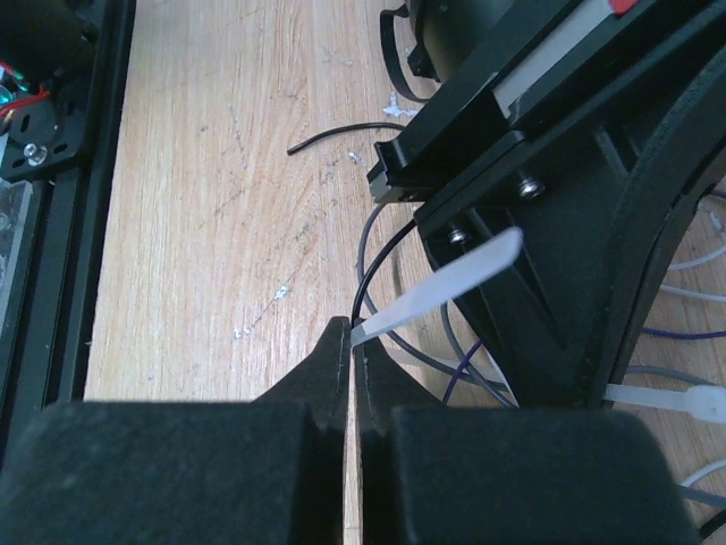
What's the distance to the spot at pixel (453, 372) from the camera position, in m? 0.181 m
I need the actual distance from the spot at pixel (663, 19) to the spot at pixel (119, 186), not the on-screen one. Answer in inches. 11.3 in
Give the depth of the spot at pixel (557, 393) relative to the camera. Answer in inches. 5.1 in
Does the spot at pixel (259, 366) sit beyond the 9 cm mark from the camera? Yes
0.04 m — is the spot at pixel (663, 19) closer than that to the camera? No
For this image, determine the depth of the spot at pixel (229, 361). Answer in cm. 21.2 cm
